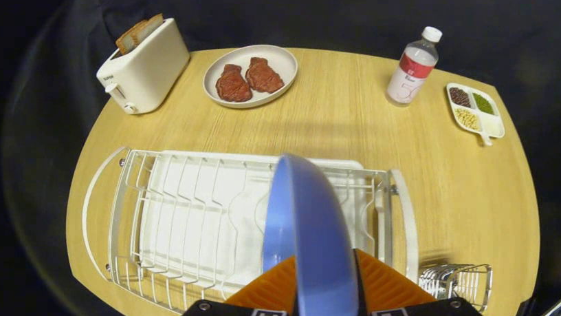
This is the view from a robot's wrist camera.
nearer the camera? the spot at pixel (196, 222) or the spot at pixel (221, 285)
spot at pixel (221, 285)
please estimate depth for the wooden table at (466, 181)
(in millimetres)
292
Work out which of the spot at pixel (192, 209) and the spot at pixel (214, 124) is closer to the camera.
spot at pixel (192, 209)
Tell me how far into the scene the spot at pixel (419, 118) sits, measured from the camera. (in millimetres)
362
